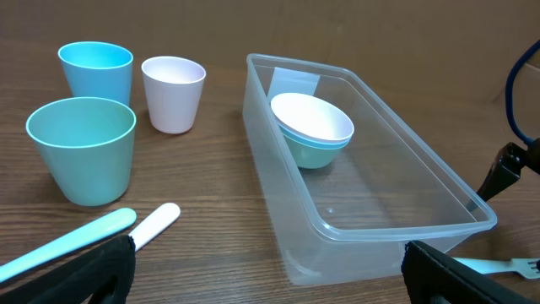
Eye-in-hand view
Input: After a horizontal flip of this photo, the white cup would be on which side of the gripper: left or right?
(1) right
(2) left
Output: (1) right
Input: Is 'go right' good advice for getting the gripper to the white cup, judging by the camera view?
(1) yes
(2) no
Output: (2) no
